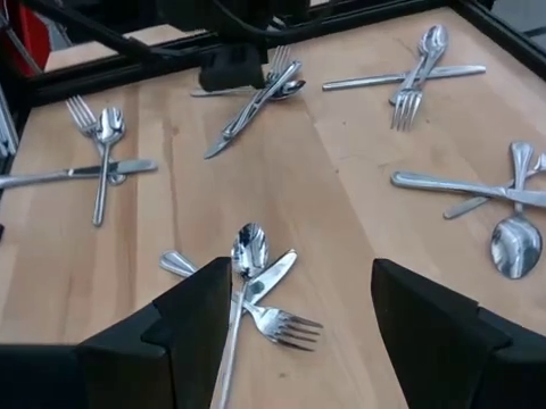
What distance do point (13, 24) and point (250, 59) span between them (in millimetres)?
1521

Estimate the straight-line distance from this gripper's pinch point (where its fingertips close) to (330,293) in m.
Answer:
0.235

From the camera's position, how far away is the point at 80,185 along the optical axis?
46.4 cm

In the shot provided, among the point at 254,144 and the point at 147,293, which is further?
the point at 254,144

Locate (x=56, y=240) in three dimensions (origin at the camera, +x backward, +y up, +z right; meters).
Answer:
(-0.412, -0.041, -0.247)

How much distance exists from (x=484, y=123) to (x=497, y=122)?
0.051ft

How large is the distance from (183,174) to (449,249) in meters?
0.307

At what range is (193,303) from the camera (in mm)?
73

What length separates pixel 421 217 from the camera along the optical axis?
37.0 centimetres

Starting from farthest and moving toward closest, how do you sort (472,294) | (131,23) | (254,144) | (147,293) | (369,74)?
(131,23), (369,74), (254,144), (147,293), (472,294)

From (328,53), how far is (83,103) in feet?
1.293

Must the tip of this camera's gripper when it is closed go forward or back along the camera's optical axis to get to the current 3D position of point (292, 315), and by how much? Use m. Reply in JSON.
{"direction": "forward", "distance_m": 0.212}

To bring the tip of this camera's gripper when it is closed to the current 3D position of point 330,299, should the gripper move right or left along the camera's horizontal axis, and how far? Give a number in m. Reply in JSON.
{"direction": "right", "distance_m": 0.042}

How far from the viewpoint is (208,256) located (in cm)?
37.3

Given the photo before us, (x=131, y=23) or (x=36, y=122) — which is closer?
(x=36, y=122)

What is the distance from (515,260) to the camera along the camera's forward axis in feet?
1.048

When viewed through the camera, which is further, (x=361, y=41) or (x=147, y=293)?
(x=361, y=41)

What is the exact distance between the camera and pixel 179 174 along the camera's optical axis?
0.454m

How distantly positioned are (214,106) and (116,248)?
0.817 feet

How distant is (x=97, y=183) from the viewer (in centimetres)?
46.3

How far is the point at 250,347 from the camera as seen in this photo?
311 mm

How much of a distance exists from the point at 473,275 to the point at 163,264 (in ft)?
0.960

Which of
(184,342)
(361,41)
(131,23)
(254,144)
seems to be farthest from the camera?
(131,23)

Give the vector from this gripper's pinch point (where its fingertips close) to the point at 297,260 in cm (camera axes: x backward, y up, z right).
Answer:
(-24.8, -3.6, 1.4)

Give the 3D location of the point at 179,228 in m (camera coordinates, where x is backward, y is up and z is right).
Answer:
(-0.400, -0.027, -0.103)

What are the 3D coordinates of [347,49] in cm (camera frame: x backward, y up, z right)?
(-58.0, 24.4, 11.7)

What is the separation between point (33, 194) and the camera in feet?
1.526
